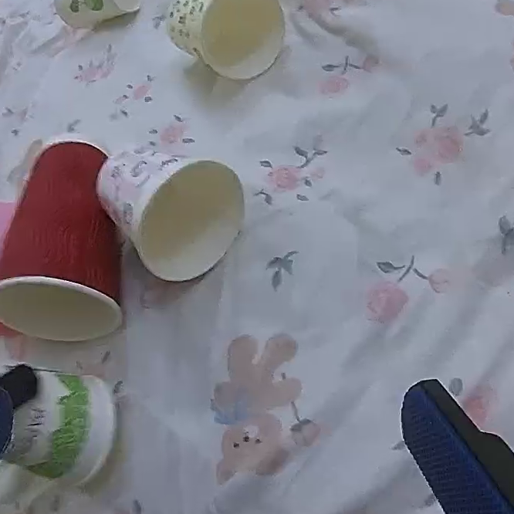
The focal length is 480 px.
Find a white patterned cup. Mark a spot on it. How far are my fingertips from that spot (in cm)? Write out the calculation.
Where the fingertips would meet: at (210, 381), depth ≈ 12.9 cm
White patterned cup: at (180, 208), depth ≈ 26.0 cm
Ahead = object depth - fingertip depth = 26.0 - 12.9 = 13.1 cm
Right of the fingertips ≈ -1.6 cm
Down from the fingertips ≈ -5.9 cm
Distance = √(ahead² + right² + down²) = √(13.1² + (-1.6)² + (-5.9)²) = 14.5 cm
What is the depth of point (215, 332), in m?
0.262
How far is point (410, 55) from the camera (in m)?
0.251
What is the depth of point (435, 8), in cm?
24.6
